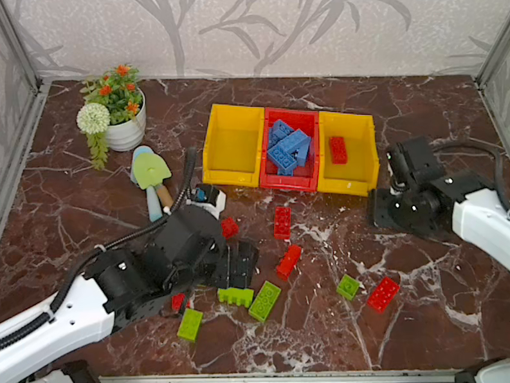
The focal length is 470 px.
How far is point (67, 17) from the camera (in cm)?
112.1
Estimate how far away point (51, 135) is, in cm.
112.1
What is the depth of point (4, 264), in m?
0.919
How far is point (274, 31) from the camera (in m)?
1.165
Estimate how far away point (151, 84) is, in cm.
122.0
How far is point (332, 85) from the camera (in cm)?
122.2
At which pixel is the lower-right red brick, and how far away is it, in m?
(383, 295), 0.864 m
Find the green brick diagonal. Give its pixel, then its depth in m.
(265, 302), 0.850 m
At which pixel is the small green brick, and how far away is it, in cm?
(348, 287), 87.4 cm
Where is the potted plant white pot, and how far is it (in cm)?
(112, 115), 98.3 cm
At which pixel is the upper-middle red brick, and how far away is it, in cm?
(282, 217), 96.4 cm
